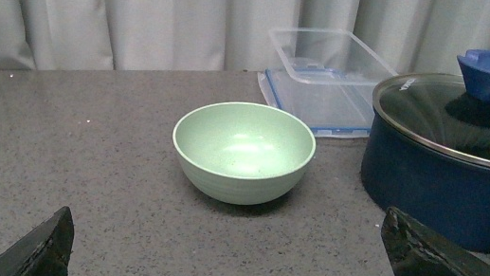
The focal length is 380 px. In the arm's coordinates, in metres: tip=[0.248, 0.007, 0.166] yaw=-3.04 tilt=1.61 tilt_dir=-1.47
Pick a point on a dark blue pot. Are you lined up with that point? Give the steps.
Dark blue pot: at (435, 150)
Where the gripper would land if lowered straight down: below the picture
Offset right in the picture ≈ 0.182 m
Offset up in the picture ≈ 0.174 m
Picture right, in the arm's axes = (cos(yaw), sin(yaw)) = (cos(-3.04), sin(-3.04)) = (-0.995, -0.101)
Picture up, in the arm's axes = (-sin(yaw), cos(yaw)) = (0.101, -0.995)
Move = offset right × picture right + offset up × picture up = 0.182 × (-0.995, -0.101) + 0.174 × (0.101, -0.995) = (-0.164, -0.192) m
Goal = tip + move = (0.248, 0.007) + (-0.164, -0.192) = (0.084, -0.185) m
Length of the move = √((-0.164)² + (-0.192)²) = 0.253 m
Lined up (within 0.02 m)? 0.253 ≥ 0.02, so no
